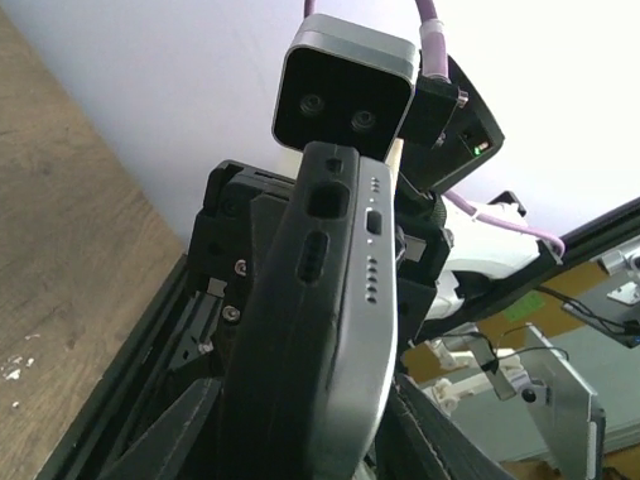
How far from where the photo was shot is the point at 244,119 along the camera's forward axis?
0.735 metres

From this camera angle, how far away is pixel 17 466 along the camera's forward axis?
35.1 centimetres

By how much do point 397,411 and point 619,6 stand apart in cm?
77.9

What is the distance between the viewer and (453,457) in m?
0.062

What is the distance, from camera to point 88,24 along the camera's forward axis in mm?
684

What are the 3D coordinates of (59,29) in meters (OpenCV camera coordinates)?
(-0.377, -0.304, 0.686)

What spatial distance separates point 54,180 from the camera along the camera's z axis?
0.553 m

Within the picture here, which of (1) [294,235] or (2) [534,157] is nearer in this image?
(1) [294,235]

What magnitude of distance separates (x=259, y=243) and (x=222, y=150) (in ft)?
2.027

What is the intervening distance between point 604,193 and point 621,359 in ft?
11.141

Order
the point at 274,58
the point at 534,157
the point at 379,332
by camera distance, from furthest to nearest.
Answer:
the point at 534,157
the point at 274,58
the point at 379,332

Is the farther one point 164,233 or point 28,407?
point 164,233

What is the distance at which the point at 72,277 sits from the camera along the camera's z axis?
0.500 metres

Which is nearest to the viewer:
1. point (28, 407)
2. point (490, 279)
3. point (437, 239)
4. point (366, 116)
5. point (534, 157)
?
point (366, 116)

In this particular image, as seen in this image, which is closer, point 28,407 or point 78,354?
point 28,407

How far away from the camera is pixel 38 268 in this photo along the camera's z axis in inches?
18.27

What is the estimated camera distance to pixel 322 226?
76 millimetres

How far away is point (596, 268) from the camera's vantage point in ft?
2.721

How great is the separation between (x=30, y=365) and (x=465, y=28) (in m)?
0.653

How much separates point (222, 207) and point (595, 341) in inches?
160.80

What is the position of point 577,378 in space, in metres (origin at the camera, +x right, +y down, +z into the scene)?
(0.393, 0.211, 0.775)

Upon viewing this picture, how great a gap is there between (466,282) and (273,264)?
1.578 feet

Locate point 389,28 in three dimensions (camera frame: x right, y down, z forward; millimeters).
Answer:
(95, -290, 672)
